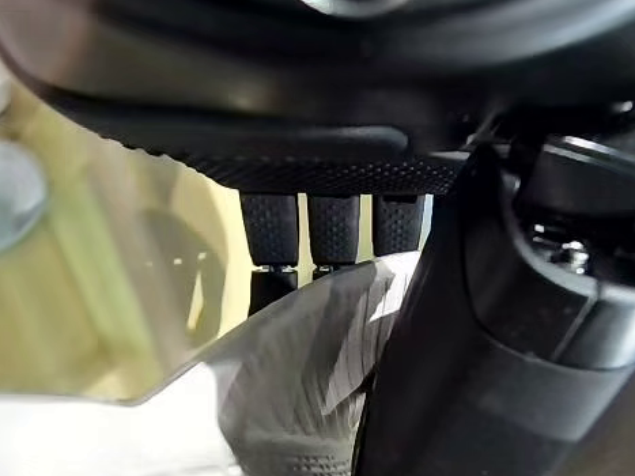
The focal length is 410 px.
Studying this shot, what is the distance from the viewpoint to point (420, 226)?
13.6 centimetres

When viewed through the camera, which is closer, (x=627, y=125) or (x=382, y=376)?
(x=627, y=125)

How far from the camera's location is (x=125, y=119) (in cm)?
6.1

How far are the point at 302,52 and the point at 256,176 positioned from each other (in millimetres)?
46

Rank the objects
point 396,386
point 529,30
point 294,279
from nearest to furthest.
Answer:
point 529,30, point 396,386, point 294,279

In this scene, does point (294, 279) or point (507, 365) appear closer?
point (507, 365)

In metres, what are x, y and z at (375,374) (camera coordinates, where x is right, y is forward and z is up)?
(0.011, 0.074, -0.025)

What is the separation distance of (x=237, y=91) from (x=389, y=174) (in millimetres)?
44

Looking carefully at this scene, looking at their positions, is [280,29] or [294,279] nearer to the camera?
[280,29]

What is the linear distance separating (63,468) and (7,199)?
392 mm

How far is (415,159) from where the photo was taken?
3.17 inches

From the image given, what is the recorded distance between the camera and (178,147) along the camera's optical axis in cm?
6.5

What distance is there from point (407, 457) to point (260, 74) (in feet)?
0.199

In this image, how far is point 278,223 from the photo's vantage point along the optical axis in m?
0.142

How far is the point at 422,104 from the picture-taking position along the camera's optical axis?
0.167 ft

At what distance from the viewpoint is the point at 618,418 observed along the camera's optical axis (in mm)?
77

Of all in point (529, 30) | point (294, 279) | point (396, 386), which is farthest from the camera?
point (294, 279)

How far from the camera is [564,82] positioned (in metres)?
0.045

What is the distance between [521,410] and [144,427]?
0.060 meters

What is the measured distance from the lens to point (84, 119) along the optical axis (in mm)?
63

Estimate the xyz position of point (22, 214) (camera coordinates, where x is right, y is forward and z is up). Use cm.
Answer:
(-24.8, 39.5, 1.8)

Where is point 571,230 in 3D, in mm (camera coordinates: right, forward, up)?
(34, 51, 1)

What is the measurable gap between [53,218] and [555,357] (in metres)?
0.475
